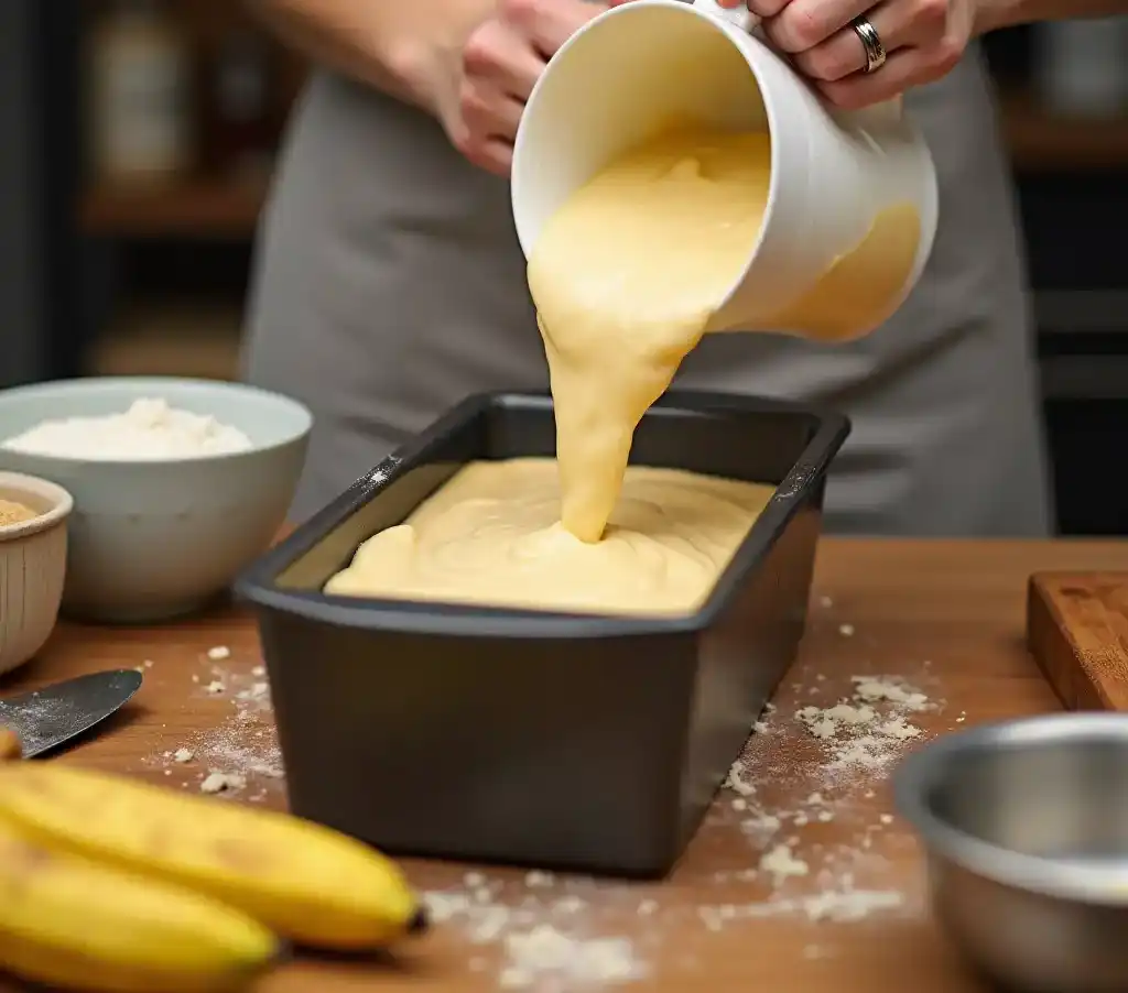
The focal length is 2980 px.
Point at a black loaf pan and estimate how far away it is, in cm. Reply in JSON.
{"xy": [535, 676], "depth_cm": 90.9}
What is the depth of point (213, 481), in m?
1.102
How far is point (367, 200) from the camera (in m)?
1.330
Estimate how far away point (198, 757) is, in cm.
100.4
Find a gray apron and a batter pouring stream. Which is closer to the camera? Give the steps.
Gray apron: pixel (465, 316), depth ~ 132.1 cm
Batter pouring stream: pixel (638, 294), depth ~ 101.5 cm
Depths: 101.5 < 132.1
Closer to the camera: batter pouring stream
